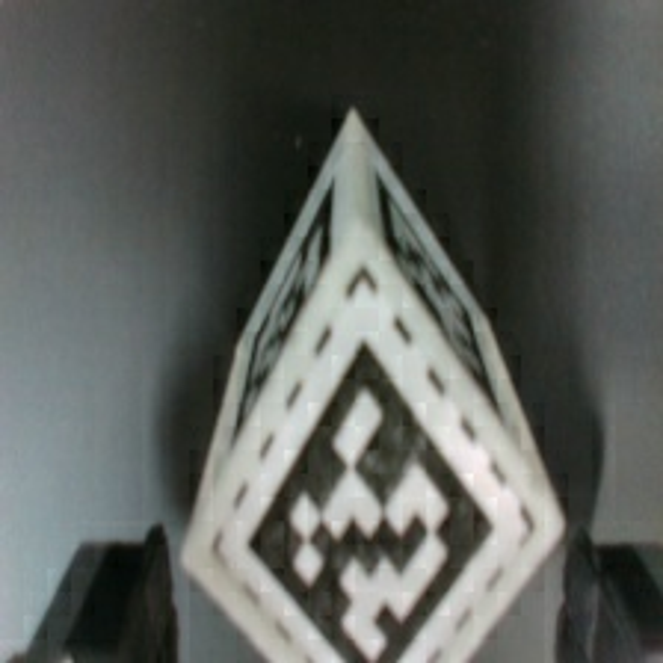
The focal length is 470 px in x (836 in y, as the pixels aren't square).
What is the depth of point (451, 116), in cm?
7.1
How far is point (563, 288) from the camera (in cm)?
7.7
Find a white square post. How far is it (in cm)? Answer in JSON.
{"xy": [377, 486], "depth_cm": 5.2}
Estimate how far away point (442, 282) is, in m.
0.07
